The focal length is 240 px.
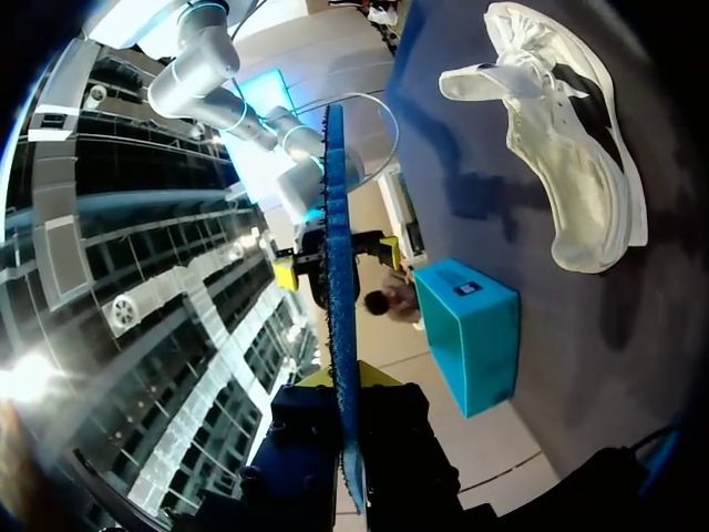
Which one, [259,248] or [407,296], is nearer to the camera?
[407,296]

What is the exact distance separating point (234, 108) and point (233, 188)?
677.6cm

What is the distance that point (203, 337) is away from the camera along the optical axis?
442.5cm

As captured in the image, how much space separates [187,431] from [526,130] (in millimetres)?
5305

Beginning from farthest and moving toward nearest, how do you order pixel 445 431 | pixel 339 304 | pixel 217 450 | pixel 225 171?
1. pixel 225 171
2. pixel 217 450
3. pixel 445 431
4. pixel 339 304

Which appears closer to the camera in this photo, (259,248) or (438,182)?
(438,182)

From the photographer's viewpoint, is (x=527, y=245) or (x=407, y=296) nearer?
(x=527, y=245)

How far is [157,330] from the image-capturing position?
3315 mm

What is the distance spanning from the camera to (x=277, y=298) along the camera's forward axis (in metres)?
7.07

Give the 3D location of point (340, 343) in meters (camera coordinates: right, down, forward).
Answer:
(-0.004, 0.022, 0.069)

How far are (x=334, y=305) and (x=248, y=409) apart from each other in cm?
637.3

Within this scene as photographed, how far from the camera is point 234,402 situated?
4.47 m

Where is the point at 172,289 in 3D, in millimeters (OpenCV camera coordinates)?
(-3665, 367, 3735)

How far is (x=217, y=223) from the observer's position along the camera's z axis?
581.3 centimetres

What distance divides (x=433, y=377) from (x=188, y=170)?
6.94 metres

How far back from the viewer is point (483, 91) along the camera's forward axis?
0.410ft

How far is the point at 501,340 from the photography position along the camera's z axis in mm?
388

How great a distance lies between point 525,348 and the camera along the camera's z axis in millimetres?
369

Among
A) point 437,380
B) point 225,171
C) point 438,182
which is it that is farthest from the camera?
point 225,171

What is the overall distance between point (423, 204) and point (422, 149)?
240 mm

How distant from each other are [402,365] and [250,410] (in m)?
4.68

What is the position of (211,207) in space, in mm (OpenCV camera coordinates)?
(-4014, -1817, 5619)

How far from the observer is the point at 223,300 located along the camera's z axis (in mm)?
5277
